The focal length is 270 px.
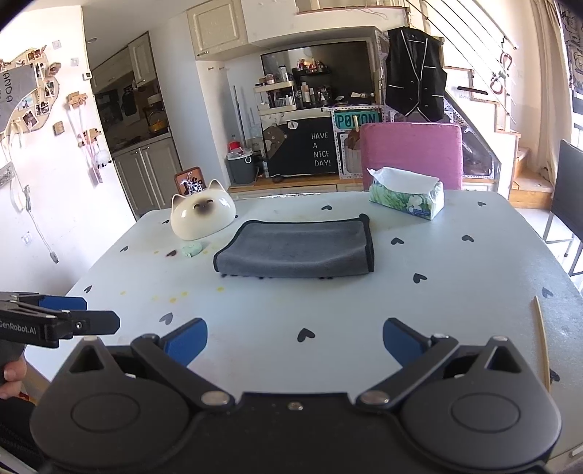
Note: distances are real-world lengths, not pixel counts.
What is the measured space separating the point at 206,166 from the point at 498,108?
98.74 inches

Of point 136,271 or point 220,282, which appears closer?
point 220,282

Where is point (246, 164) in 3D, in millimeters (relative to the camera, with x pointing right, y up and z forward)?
(-439, 764, 2246)

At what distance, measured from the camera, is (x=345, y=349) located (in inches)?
13.18

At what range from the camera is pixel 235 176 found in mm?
2331

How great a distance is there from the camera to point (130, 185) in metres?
2.516

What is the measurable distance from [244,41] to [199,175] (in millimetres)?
1621

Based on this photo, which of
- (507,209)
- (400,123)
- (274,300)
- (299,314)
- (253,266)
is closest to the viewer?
(299,314)

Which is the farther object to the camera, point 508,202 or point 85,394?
point 508,202

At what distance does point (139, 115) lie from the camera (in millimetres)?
2438

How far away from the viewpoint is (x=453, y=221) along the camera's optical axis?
0.534 meters

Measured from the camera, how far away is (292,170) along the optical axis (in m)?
2.202

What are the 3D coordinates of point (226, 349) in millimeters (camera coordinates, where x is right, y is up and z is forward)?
(-100, -138, 363)

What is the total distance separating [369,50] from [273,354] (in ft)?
7.985

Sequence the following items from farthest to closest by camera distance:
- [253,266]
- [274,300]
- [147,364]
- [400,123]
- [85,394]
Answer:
[400,123] → [253,266] → [274,300] → [147,364] → [85,394]

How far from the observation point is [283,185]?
2.211 metres

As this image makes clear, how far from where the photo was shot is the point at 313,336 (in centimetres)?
36.2

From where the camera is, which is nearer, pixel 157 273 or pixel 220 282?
pixel 220 282

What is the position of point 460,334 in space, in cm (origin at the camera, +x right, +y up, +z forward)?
(22.4, -11.1, 31.1)

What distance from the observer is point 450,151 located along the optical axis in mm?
1571

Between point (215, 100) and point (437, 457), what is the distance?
2.512 m

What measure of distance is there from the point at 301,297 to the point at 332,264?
7.6 centimetres

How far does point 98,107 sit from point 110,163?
81.62 inches
